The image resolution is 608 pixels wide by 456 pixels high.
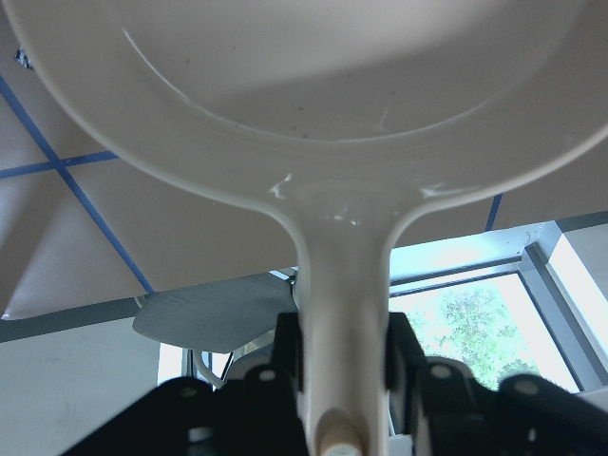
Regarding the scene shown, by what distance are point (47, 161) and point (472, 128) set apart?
1.288 feet

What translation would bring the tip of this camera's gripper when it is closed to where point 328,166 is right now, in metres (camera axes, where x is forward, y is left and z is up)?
(0.019, 0.005, 0.063)

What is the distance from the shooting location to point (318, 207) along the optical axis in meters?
0.157

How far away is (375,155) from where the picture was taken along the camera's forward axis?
184mm

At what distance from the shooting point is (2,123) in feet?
1.253

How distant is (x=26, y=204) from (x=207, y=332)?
3.270ft

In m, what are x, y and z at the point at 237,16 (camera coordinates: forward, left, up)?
(0.180, 0.030, 0.085)

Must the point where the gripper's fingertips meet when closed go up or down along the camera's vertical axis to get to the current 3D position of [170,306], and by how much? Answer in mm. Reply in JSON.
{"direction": "down", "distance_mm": 190}

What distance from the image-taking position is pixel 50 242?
0.496 m

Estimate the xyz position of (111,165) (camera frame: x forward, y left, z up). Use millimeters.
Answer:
(434, 195, 60)

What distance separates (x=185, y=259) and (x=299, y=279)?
433 mm

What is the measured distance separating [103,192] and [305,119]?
13.33 inches

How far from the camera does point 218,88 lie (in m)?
0.186

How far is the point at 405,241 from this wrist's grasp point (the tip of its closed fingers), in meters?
0.456

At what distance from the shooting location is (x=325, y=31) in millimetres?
182

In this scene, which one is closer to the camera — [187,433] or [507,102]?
[187,433]

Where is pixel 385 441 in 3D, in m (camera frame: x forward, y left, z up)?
(0.134, -0.022, -0.065)

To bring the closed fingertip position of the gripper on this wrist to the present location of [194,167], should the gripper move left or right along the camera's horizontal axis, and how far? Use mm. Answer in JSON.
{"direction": "left", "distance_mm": 53}

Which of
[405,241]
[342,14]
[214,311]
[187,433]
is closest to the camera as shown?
[187,433]

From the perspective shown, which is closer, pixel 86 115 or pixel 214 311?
pixel 86 115

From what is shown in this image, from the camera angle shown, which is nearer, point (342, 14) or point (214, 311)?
point (342, 14)

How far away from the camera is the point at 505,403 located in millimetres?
104

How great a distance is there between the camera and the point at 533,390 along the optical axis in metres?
0.101

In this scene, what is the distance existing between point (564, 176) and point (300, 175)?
502 mm

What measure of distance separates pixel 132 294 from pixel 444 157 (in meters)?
0.518

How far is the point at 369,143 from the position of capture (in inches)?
7.51

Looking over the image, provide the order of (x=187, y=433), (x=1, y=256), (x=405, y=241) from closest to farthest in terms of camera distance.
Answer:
(x=187, y=433) → (x=1, y=256) → (x=405, y=241)
